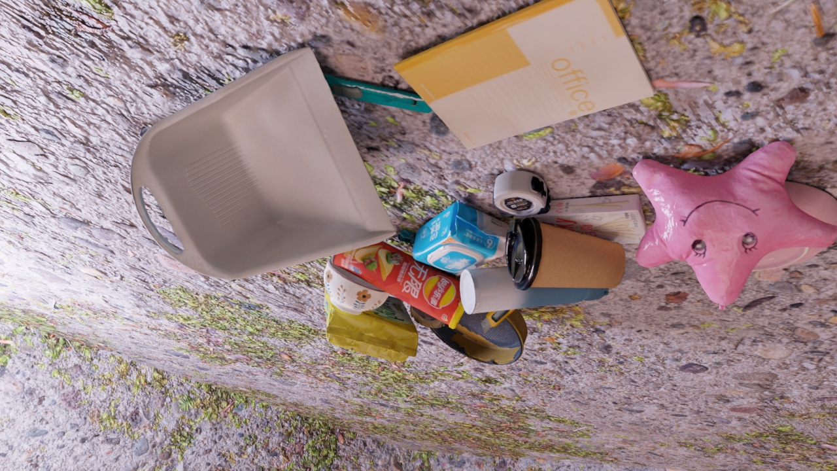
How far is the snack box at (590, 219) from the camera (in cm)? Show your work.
Edge pixels: (535, 218), (643, 213)
Physical size across the view ≈ 14.1 cm
Apparent size = √((643 − 535)² + (218 − 213)²) = 108 px
Focal length ≈ 600 px
Distance = focal length × physical size ÷ apparent size = 600 × 14.1 ÷ 108 = 78.3 cm
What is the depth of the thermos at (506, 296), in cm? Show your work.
Edge pixels: (461, 302), (608, 290)
Physical size across the view ≈ 21.3 cm
Apparent size = √((608 − 461)² + (302 − 290)²) = 147 px
Distance = focal length × physical size ÷ apparent size = 600 × 21.3 ÷ 147 = 86.9 cm
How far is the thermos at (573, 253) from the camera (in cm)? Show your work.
Edge pixels: (506, 255), (625, 252)
Physical size across the view ≈ 15.1 cm
Apparent size = √((625 − 506)² + (255 − 252)²) = 119 px
Distance = focal length × physical size ÷ apparent size = 600 × 15.1 ÷ 119 = 76.1 cm
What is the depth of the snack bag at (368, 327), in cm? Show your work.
Edge pixels: (326, 326), (417, 333)
Physical size across the view ≈ 16.5 cm
Apparent size = √((417 − 326)² + (333 − 326)²) = 91 px
Distance = focal length × physical size ÷ apparent size = 600 × 16.5 ÷ 91 = 108.8 cm
